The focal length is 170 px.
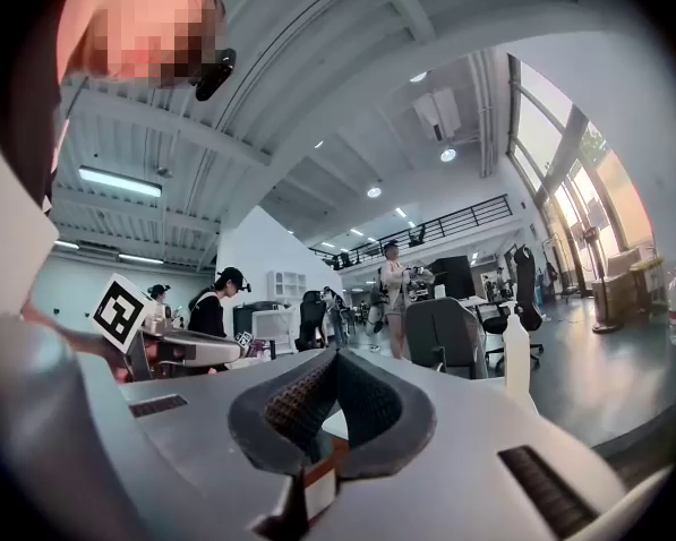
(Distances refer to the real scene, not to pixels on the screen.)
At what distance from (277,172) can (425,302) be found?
6.412ft

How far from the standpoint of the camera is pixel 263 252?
3.776 meters

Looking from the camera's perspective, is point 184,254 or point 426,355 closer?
point 426,355

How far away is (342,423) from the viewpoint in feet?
1.438

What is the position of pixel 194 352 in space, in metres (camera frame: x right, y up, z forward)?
(-0.158, -0.092, 0.146)

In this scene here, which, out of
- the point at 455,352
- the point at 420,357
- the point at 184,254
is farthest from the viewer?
the point at 184,254

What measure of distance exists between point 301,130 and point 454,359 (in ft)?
7.120

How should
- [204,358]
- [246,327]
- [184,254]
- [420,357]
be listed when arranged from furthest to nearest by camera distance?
[184,254], [246,327], [420,357], [204,358]

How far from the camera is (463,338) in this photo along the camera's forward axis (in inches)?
31.20

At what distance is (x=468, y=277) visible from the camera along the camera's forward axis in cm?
162.0

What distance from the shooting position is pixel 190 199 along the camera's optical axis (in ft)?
6.844

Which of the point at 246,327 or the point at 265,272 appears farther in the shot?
the point at 265,272

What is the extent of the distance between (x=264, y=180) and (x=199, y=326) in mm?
1750

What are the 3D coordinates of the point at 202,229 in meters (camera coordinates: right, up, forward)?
(-2.516, 0.748, 2.628)

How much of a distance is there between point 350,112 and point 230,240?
8.859 feet

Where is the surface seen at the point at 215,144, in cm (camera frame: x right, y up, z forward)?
(-119.5, 122.2, 121.3)

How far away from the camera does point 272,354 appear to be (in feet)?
4.102

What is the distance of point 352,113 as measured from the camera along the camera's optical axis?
1136mm

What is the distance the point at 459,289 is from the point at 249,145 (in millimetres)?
2783

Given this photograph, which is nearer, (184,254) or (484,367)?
(484,367)

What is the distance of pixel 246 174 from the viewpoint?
6.225ft

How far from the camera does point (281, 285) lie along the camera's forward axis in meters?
3.989

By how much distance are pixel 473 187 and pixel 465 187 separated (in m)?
0.275
